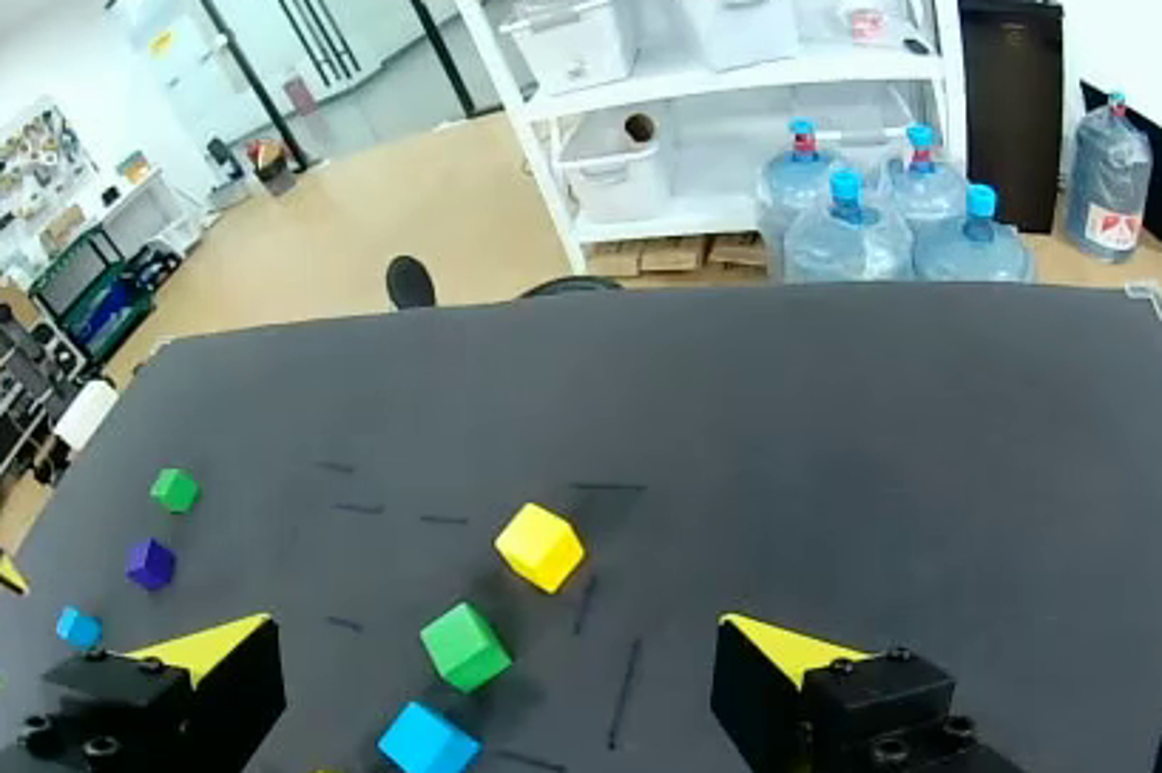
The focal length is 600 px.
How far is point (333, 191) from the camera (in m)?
3.50
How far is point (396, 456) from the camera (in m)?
0.43
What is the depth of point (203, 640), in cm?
8.8
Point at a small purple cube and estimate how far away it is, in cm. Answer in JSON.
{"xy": [149, 561], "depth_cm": 42.2}
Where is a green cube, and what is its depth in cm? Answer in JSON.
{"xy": [464, 649], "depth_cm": 27.4}
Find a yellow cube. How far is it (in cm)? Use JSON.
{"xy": [541, 547], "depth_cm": 29.7}
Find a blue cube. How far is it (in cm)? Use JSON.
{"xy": [427, 746], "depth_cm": 24.3}
